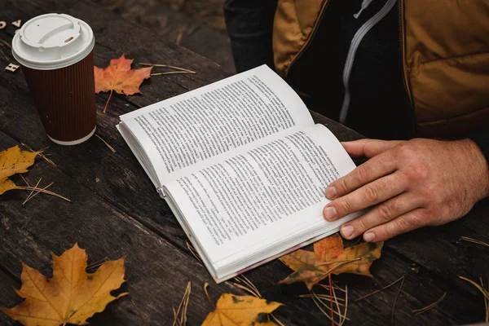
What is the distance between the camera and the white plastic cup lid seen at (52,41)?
Maybe 70.9 cm.
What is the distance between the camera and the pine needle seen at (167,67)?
Maybe 91.1 cm.
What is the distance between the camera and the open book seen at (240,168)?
Maybe 76.2 cm.
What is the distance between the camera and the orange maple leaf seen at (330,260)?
Maybe 72.1 cm.
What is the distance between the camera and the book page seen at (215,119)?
Maybe 80.6 cm.
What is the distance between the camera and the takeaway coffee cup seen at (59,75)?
Maybe 72.1 cm.
